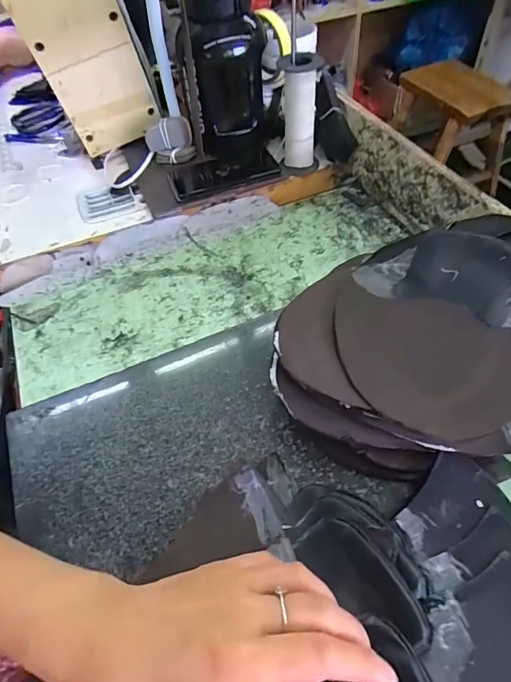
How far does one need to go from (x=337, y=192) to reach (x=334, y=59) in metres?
1.67

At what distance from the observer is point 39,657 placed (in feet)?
0.65

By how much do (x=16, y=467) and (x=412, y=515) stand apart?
0.33 meters

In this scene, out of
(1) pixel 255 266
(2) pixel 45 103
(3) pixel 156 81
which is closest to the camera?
(1) pixel 255 266

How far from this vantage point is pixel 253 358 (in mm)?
423

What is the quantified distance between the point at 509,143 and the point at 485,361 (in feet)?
8.48

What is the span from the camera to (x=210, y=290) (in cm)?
53.2

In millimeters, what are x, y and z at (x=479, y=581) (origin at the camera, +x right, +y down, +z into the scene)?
(139, 149, 264)

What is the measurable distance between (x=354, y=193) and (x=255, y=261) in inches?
8.43

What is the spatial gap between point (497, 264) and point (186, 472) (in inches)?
12.04

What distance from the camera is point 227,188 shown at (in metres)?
0.60

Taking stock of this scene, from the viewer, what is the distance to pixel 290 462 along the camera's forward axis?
35.8 centimetres

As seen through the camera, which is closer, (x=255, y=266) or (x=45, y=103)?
(x=255, y=266)

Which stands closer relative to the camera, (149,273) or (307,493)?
(307,493)

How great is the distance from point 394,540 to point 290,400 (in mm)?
125

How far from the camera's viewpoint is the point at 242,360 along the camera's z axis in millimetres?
424

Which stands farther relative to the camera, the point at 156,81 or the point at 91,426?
the point at 156,81

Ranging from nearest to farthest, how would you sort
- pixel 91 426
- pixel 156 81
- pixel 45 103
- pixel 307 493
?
pixel 307 493 < pixel 91 426 < pixel 156 81 < pixel 45 103

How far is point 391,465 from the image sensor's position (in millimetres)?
328

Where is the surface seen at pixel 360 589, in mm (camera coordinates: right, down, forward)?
(66, 155, 266)

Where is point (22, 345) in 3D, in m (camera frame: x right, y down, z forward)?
(-0.272, 0.005, 0.495)

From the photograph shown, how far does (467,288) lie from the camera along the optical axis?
350 millimetres

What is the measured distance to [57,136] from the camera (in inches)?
29.92
